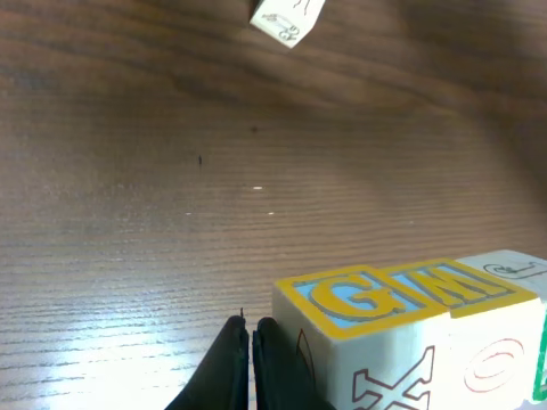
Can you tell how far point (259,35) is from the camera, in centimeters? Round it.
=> Roughly 22 centimeters from the viewpoint.
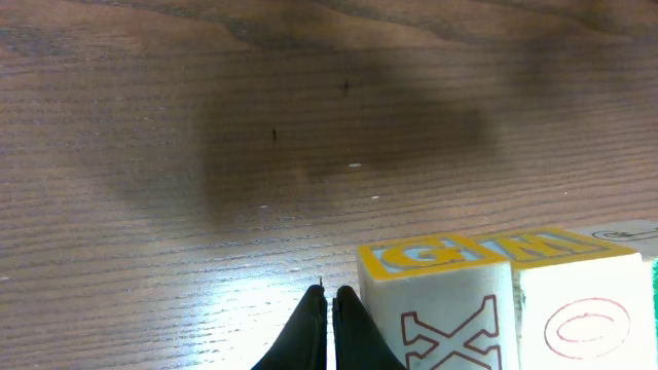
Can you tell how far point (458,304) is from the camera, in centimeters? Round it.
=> Roughly 7 centimeters from the viewpoint.
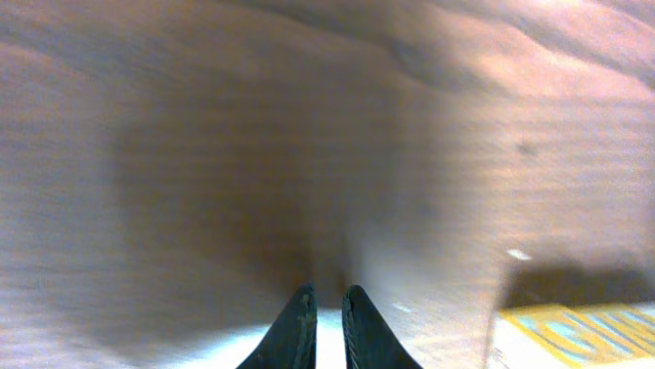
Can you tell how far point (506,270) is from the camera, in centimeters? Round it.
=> Roughly 11 centimeters from the viewpoint.
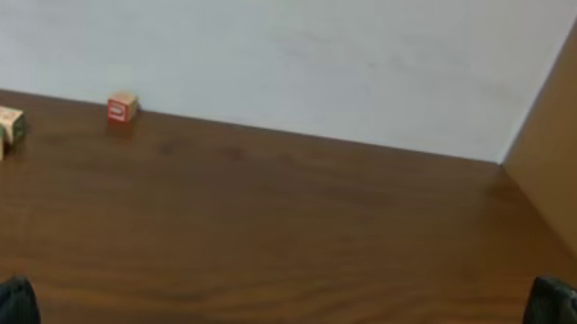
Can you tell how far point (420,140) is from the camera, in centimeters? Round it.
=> Roughly 79 centimeters from the viewpoint.
